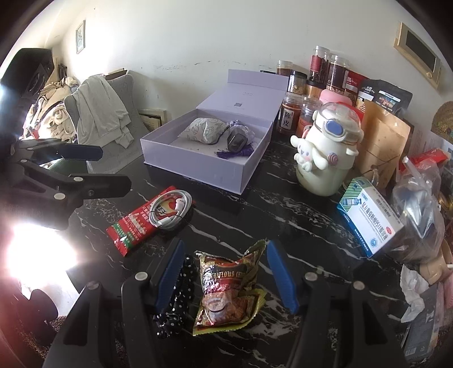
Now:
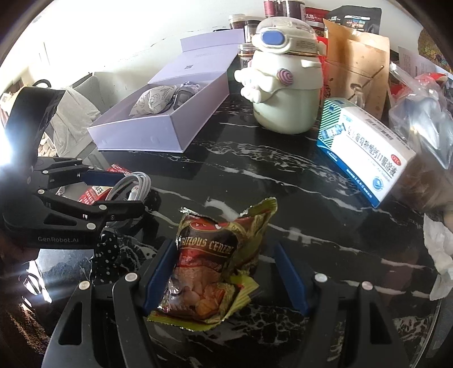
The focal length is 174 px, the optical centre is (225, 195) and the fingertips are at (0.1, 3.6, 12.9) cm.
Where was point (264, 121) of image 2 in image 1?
[304, 182]
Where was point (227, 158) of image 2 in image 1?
[276, 208]
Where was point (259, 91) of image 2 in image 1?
[311, 163]
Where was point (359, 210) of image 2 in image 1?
[358, 258]
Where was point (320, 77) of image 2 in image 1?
[354, 159]
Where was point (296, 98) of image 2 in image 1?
[333, 173]
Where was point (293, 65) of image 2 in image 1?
[340, 151]
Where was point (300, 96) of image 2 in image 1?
[336, 171]
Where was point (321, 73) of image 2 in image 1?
[355, 157]
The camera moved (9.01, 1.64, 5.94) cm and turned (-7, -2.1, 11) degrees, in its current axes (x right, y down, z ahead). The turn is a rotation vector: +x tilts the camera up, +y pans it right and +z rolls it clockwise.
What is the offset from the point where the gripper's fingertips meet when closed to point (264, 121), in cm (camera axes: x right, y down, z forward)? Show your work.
Match in image 1: (304, 182)
Lens distortion: too large to triangulate
Estimated depth ≈ 22.2 cm
Right of the camera ≈ 5.4 cm
Down from the camera ≈ -10.2 cm
Offset = (right, down, depth) − fingertips = (5.4, -10.2, 22.2) − (0.1, 3.6, 12.9) = (5.3, -13.8, 9.3) cm
Is that point where the fingertips would close? no
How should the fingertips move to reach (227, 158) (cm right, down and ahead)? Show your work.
Match in image 1: (276, 208)
Lens distortion: small
Without the rotation = (276, 208) rotated by (7, 2.1, -11) degrees = (283, 176)
Parallax in x = 283 − 227 = 56 px
Pixels from centre = 283 − 225 = 58 px
Depth = (focal length × move right − pixels from centre × move ahead) ÷ parallax = (174 × 9.01 − 58 × 5.94) ÷ 56 = (1567.74 − 344.52) ÷ 56 = 1223.22 ÷ 56 = 21.8 cm
Right of the camera = (x − centre x) × depth ÷ focal length = (227 − 225) × 21.8 ÷ 174 = 0.3 cm
Down from the camera = (y − centre y) × depth ÷ focal length = (158 − 195) × 21.8 ÷ 174 = -4.6 cm
Offset = (right, down, depth) − fingertips = (0.3, -4.6, 21.8) − (0.1, 3.6, 12.9) = (0.2, -8.2, 8.9) cm
Is that point where the fingertips would close? no
